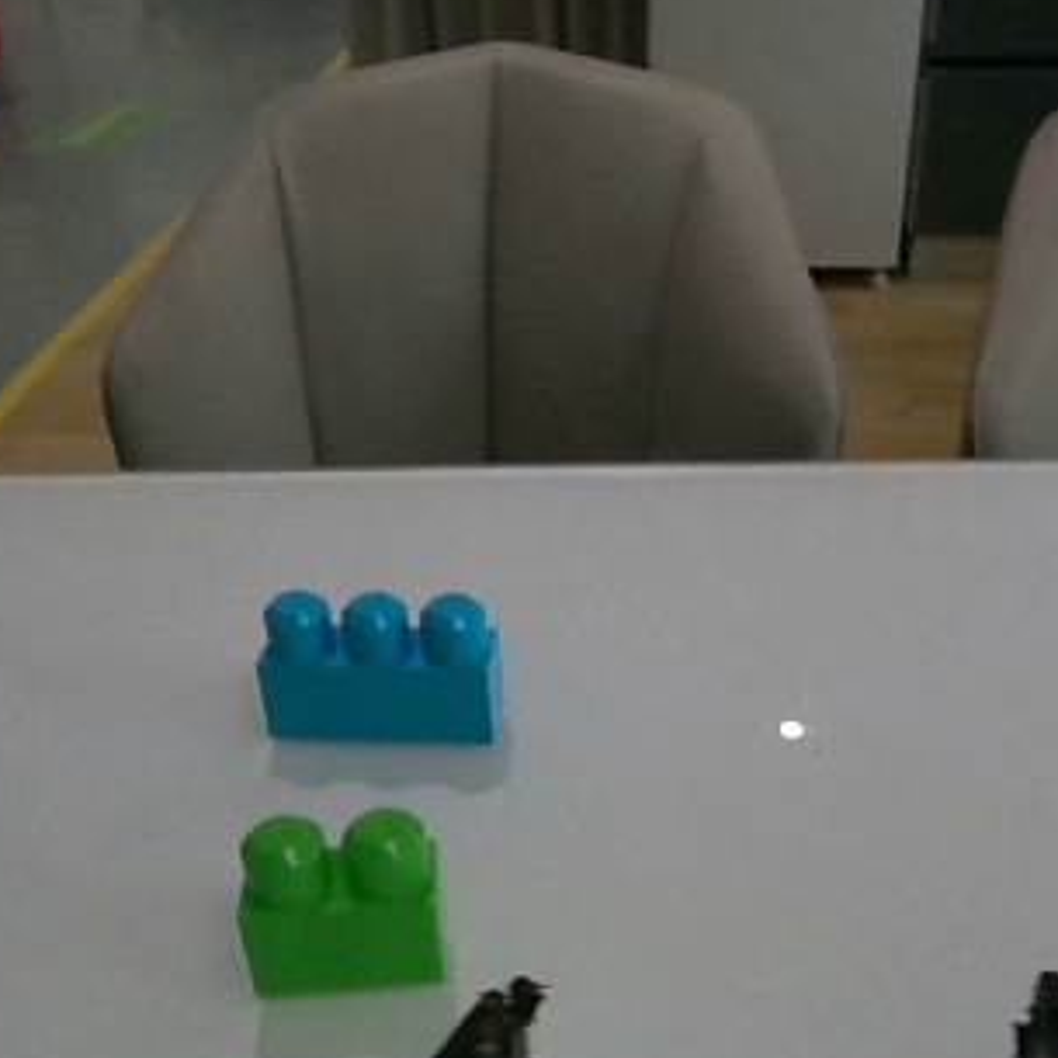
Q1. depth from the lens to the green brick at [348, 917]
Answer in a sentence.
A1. Measured from the camera, the green brick at [348, 917] is 43.9 centimetres away.

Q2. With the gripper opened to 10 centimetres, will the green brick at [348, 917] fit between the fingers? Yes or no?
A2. Yes

